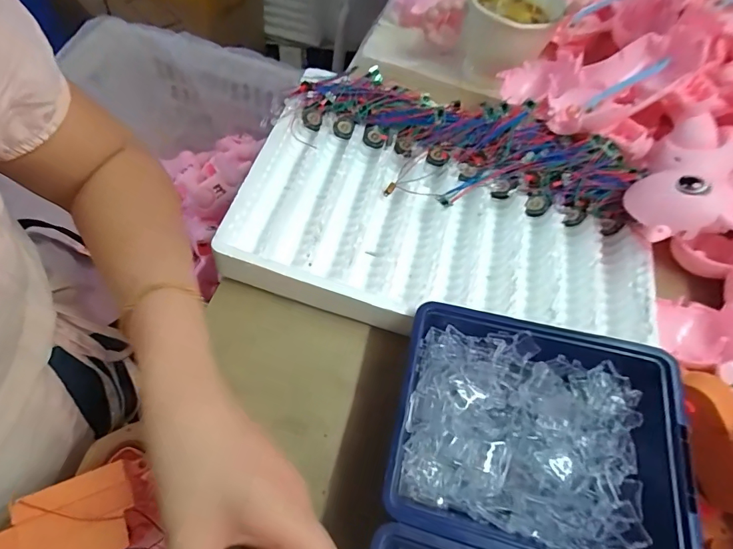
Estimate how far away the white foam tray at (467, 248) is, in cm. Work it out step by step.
Endpoints: (238, 191), (657, 338)
Actual size ≈ 38.6 cm
Size in pixels = √((657 - 238)² + (338 - 191)²) = 444 px
Focal length ≈ 420 px
Distance from the camera = focal length · actual size / size in pixels = 420 · 38.6 / 444 = 36.5 cm
